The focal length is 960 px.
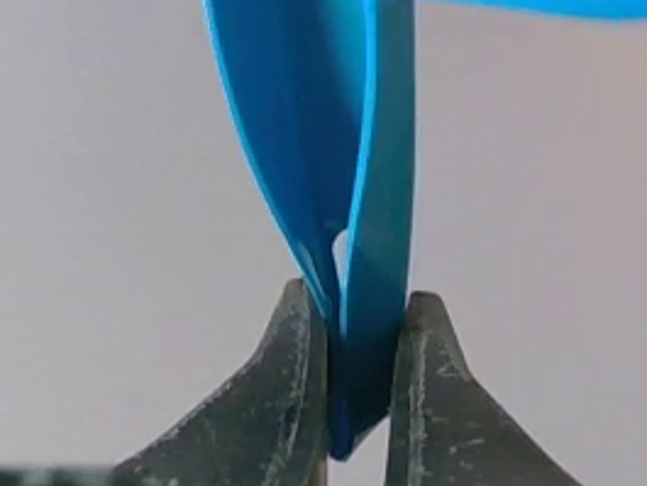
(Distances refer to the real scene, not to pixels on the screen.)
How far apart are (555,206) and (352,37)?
0.238 metres

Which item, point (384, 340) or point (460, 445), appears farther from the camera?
point (384, 340)

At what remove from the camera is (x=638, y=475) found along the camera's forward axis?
1.301 feet

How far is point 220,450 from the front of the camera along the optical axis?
0.085 m

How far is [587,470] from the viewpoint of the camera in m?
0.393

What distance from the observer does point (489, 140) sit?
31.3 centimetres

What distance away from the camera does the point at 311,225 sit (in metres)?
0.118

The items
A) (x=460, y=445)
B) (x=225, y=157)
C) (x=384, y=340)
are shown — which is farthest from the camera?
(x=225, y=157)

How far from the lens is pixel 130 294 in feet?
1.208

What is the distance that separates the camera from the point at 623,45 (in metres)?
0.295

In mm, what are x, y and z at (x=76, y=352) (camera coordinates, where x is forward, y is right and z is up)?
(378, -93, -41)

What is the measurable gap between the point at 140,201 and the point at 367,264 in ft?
0.803

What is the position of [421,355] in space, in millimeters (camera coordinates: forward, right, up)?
(113, 12, -13)

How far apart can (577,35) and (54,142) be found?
18.0 cm

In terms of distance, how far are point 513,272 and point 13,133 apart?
18.0 centimetres

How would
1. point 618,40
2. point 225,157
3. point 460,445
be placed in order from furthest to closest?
point 225,157 → point 618,40 → point 460,445

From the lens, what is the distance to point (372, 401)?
0.124 metres

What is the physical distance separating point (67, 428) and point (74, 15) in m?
0.167

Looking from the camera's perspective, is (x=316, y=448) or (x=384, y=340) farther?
(x=384, y=340)

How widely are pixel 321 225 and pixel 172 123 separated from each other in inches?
9.00

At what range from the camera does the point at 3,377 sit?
1.244 feet

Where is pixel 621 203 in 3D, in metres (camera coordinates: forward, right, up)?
(0.328, 0.105, 0.014)

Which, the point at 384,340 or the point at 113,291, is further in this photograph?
the point at 113,291
